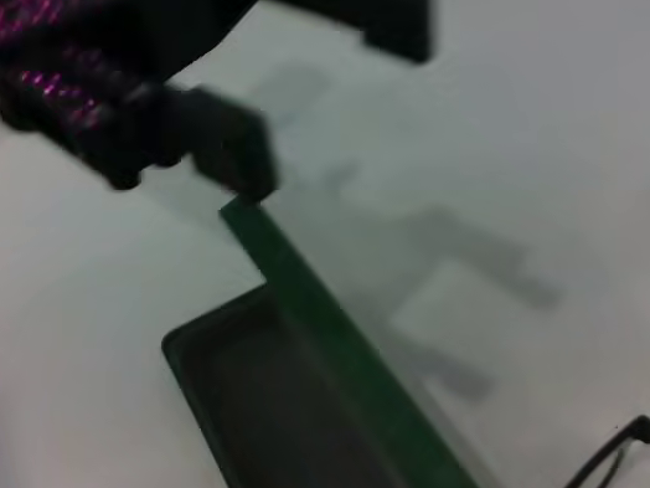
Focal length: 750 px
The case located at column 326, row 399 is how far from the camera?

around 34 cm

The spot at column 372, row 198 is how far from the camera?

around 41 cm

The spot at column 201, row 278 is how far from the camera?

around 39 cm

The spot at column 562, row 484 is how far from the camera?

around 30 cm

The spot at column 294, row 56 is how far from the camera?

around 51 cm

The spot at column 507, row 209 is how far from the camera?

around 39 cm

